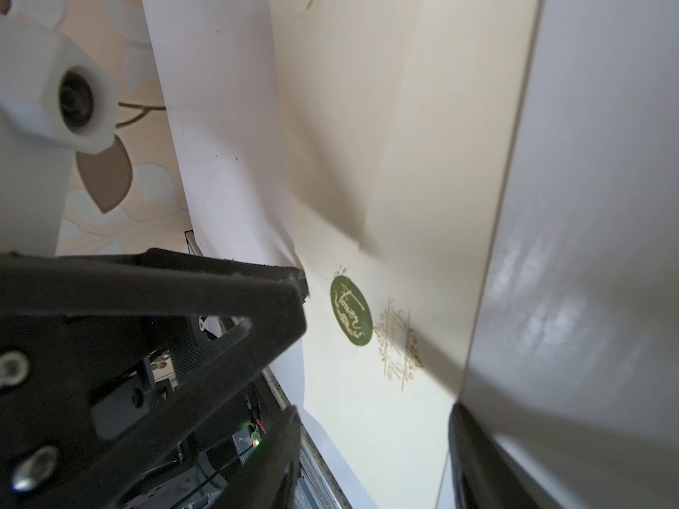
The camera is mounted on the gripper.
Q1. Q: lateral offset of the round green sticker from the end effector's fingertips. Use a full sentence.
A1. The off-center distance of the round green sticker from the gripper centerline is 0.9 cm left.

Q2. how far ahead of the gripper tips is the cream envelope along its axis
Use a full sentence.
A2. The axial distance from the jaws to the cream envelope is 2.2 cm.

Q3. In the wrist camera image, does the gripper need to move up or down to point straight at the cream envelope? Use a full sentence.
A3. In the gripper's camera frame, the direction toward the cream envelope is up.

